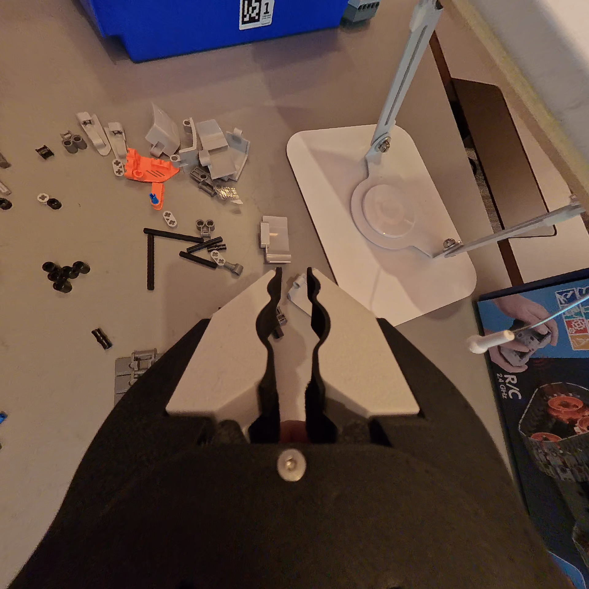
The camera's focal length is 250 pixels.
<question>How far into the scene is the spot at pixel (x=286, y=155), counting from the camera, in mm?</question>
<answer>260 millimetres</answer>
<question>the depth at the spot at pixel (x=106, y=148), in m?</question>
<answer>0.214 metres</answer>
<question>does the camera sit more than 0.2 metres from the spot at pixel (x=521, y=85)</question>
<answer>no</answer>
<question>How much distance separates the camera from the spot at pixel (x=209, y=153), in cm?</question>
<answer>23.3 centimetres</answer>
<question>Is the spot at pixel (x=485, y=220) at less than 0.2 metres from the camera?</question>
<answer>no</answer>
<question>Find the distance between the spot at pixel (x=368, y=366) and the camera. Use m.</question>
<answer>0.075 metres</answer>
